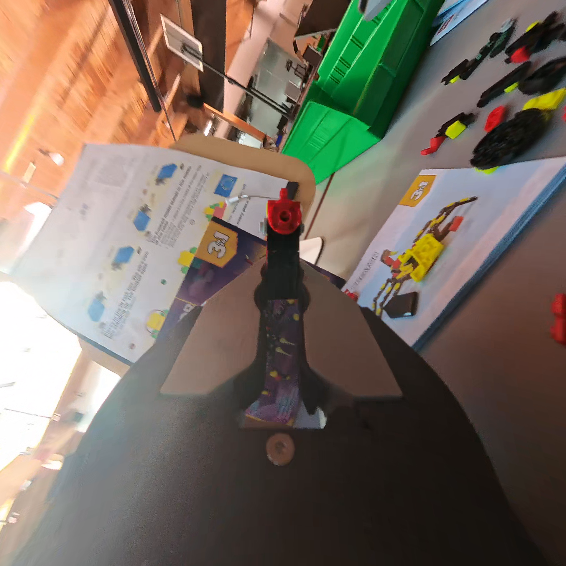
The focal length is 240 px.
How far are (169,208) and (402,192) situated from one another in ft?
0.941

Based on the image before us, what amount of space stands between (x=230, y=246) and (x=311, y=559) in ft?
0.625

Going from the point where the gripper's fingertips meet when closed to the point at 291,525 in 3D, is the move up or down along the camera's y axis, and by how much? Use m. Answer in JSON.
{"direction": "down", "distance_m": 0.056}

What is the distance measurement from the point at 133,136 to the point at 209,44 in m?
2.251

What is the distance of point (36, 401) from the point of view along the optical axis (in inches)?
193.68

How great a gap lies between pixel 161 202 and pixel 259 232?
153mm

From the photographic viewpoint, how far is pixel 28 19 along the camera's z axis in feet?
7.583

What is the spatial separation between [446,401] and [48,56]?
4119 mm

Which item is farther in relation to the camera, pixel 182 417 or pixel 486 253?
pixel 486 253

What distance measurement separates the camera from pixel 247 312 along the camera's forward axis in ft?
0.301

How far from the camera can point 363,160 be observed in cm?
33.1

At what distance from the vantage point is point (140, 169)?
35.7 cm

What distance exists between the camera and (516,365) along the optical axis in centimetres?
9.0

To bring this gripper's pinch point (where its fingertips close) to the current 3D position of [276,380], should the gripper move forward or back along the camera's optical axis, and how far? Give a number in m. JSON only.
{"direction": "forward", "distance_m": 0.064}

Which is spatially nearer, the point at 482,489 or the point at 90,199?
the point at 482,489

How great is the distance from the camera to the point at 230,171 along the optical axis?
0.323m

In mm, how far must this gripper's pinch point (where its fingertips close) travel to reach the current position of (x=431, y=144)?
158

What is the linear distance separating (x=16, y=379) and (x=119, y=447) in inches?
298.37

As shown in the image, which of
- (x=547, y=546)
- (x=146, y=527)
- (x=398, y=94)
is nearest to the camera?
(x=146, y=527)

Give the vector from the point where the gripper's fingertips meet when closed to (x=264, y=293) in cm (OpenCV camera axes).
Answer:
(-0.9, 2.0, -3.5)

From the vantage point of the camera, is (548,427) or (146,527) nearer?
(146,527)

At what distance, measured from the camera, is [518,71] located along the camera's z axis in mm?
140

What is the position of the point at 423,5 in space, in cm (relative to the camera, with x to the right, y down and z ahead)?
(15.5, -30.6, 26.2)

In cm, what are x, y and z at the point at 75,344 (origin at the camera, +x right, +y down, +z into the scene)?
(-433.8, 127.8, 496.0)

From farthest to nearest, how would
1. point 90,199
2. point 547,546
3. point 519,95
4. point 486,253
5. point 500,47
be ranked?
point 90,199
point 500,47
point 519,95
point 486,253
point 547,546

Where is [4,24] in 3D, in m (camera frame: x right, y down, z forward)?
(-2.521, -2.339, 2.150)

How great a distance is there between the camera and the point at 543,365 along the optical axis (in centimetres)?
8.4
